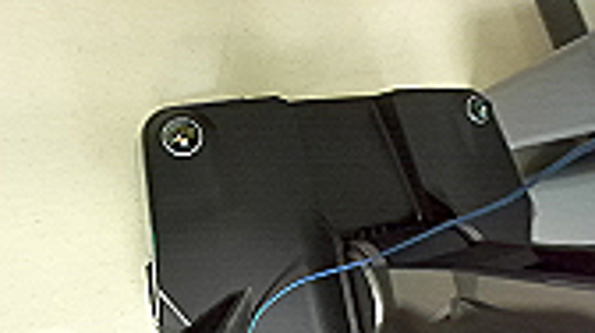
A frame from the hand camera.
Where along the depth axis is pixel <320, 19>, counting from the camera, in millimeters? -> 909mm or so.
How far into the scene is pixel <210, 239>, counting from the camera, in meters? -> 0.424m, roughly.
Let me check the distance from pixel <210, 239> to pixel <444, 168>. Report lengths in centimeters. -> roughly 40.2cm
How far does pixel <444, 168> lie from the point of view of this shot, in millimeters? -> It's about 555mm away.
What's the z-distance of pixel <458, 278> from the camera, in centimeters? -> Roughly 30.8cm.
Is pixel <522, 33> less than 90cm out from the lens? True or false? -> false
